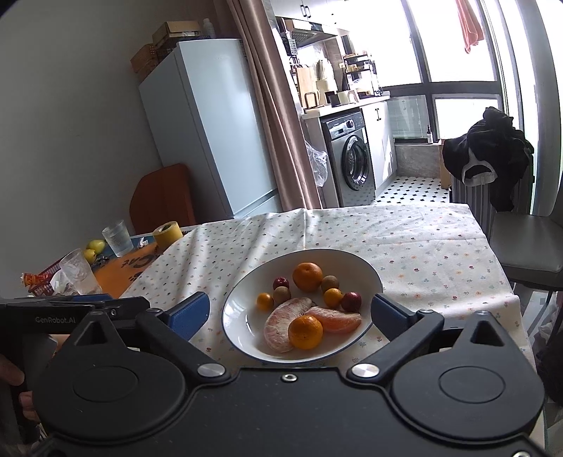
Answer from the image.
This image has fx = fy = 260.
[request] If someone said the yellow tape roll is to the right of the large orange @ <308, 275> in this photo, would they be wrong?
[reply] yes
[request] If the camera's far clipping plane were pulled steadily inward, which of the yellow tape roll or the small orange @ <305, 329> would get clipped first?
[reply] the yellow tape roll
[request] To shift a digital zoom from framing the red fruit @ <350, 302> to framing the yellow tape roll, which horizontal direction must the view pan in the image, left or right?
[reply] left
[request] Starting a slow upward pan at the bottom of the picture, which would a viewer see before the other: the yellow tape roll or the red fruit @ <350, 302>?
[reply] the red fruit
[request] With a depth crop keeping only points farther than some threshold, which of the yellow tape roll or the large orange @ <308, 275> could be kept while the other is removed?
[reply] the yellow tape roll
